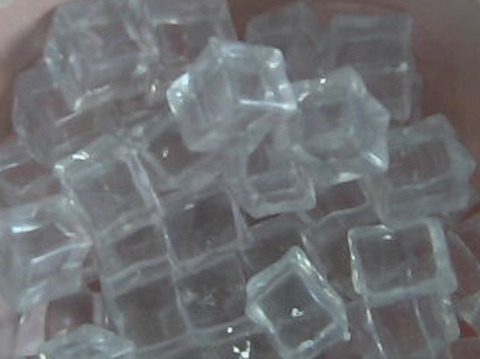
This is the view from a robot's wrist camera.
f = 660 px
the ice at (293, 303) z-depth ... 18.8 centimetres
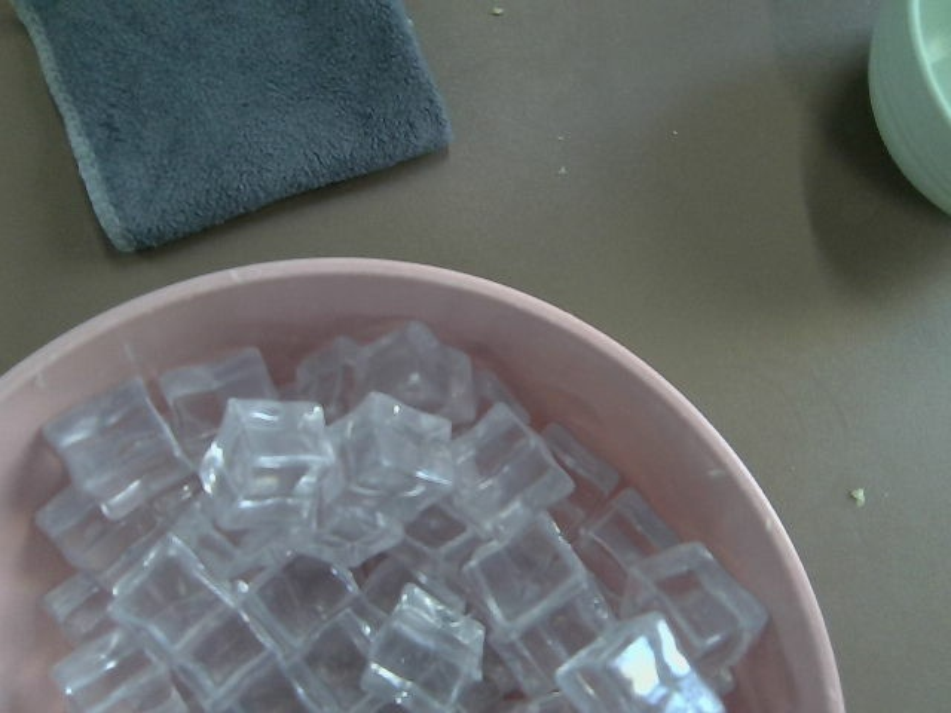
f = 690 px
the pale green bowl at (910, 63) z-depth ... 21.2 centimetres
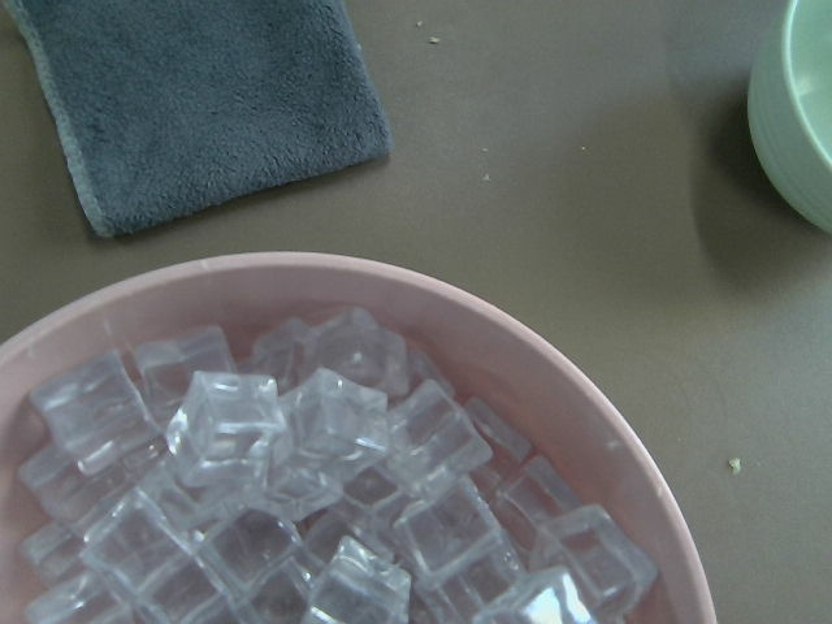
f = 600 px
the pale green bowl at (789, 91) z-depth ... 21.6 centimetres
